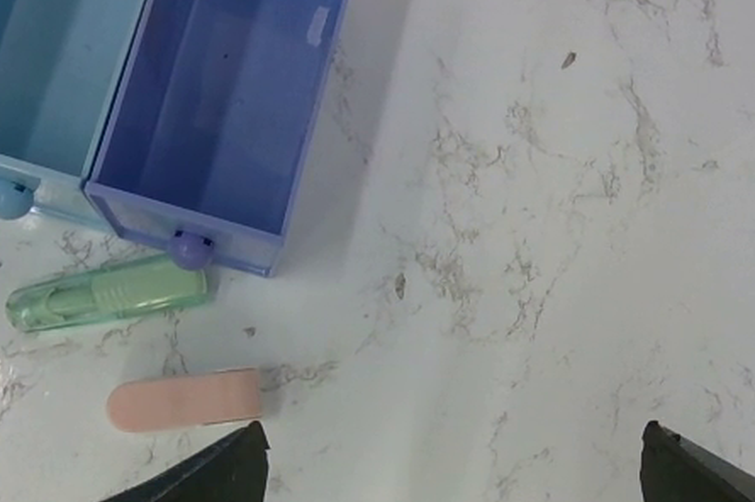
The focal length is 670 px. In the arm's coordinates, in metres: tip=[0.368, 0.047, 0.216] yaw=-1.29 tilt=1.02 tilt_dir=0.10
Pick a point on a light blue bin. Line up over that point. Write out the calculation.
Light blue bin: at (27, 24)
Spot straight below the gripper: (342, 441)
Offset right in the picture ≈ -0.152 m
Offset up in the picture ≈ 0.195 m
Picture right, in the arm's axes = (cos(yaw), sin(yaw)) = (cos(-1.29), sin(-1.29)) = (0.277, -0.961)
Picture up, in the arm's axes = (-sin(yaw), cos(yaw)) = (0.961, 0.277)
Move = offset right · picture right + offset up · picture up = -0.152 · (0.277, -0.961) + 0.195 · (0.961, 0.277) = (0.145, 0.200) m
Goal = tip + move = (0.368, 0.047) + (0.145, 0.200) = (0.513, 0.247) m
Length of the move = √(0.145² + 0.200²) = 0.247 m
Lined up already (within 0.02 m)? 0.247 ≥ 0.02, so no
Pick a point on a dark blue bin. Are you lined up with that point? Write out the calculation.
Dark blue bin: at (209, 131)
Spot straight below the gripper: (342, 441)
Offset right in the picture ≈ -0.070 m
Offset up in the picture ≈ 0.153 m
Picture right, in the arm's axes = (cos(yaw), sin(yaw)) = (cos(-1.29), sin(-1.29)) = (0.277, -0.961)
Picture up, in the arm's axes = (-sin(yaw), cos(yaw)) = (0.961, 0.277)
Move = offset right · picture right + offset up · picture up = -0.070 · (0.277, -0.961) + 0.153 · (0.961, 0.277) = (0.128, 0.110) m
Goal = tip + move = (0.368, 0.047) + (0.128, 0.110) = (0.496, 0.157) m
Length of the move = √(0.128² + 0.110²) = 0.169 m
Lined up (within 0.02 m)? 0.169 ≥ 0.02, so no
